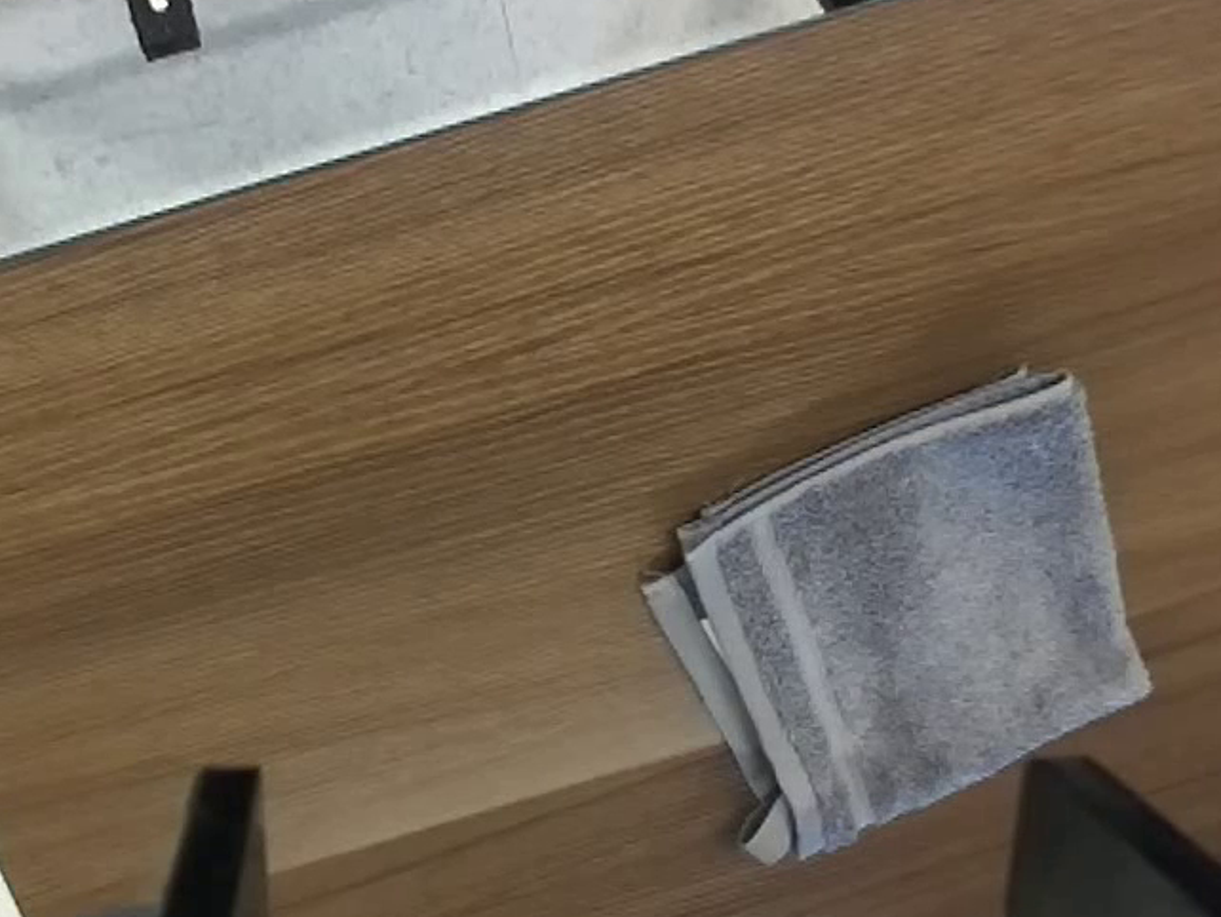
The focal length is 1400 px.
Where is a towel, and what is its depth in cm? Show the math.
Location: (932, 588)
Endpoints: (703, 701), (1111, 534)
Size in pixels = sqrt((1111 - 703)**2 + (701 - 534)**2) = 441 px
Real size ~ 19.0 cm
Distance = focal length * real size / size in pixels = 1400 * 19.0 / 441 = 60.3 cm
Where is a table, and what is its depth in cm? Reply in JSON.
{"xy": [333, 486], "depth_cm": 56.7}
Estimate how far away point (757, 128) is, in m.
0.525
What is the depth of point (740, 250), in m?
0.546
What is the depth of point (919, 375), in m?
0.582
